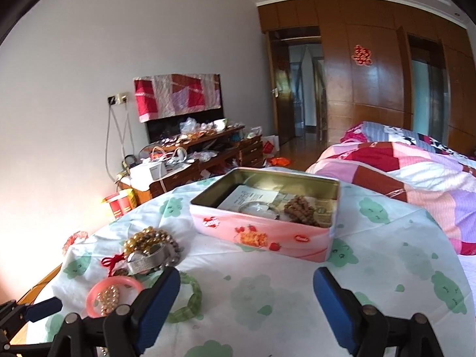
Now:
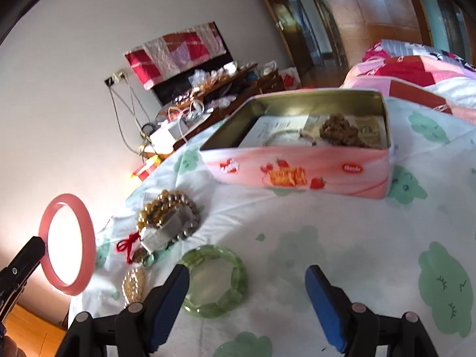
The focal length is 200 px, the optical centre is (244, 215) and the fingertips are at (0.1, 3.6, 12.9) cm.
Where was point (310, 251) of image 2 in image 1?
[263, 291]
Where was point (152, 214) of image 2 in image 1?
[140, 243]
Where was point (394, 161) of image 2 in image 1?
[334, 236]
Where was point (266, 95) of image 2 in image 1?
[248, 168]
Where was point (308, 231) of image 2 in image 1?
[263, 278]
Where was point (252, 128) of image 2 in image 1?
[231, 193]
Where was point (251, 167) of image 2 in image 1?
[228, 226]
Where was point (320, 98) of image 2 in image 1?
[290, 179]
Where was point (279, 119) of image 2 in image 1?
[254, 190]
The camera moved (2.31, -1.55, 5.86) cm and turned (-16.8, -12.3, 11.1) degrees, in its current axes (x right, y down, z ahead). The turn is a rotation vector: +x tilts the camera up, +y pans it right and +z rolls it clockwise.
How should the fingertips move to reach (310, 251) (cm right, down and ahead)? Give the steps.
In image 1: (263, 291)
Lens distortion: too large to triangulate
Estimated depth ≈ 13.9 cm
Right of the camera ≈ 4.8 cm
Down from the camera ≈ 2.6 cm
From the fingertips = (right, down, depth) − fingertips = (4.8, 2.6, 13.9) − (0.1, 3.6, 12.9) = (4.7, -1.0, 1.0) cm
Between the fingers? maybe
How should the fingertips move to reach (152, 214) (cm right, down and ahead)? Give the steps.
In image 1: (140, 243)
Lens distortion: too large to triangulate
Estimated depth ≈ 21.3 cm
Right of the camera ≈ -10.6 cm
Down from the camera ≈ -0.2 cm
From the fingertips = (right, down, depth) − fingertips = (-10.6, -0.2, 21.3) − (0.1, 3.6, 12.9) = (-10.7, -3.8, 8.4) cm
Between the fingers? no
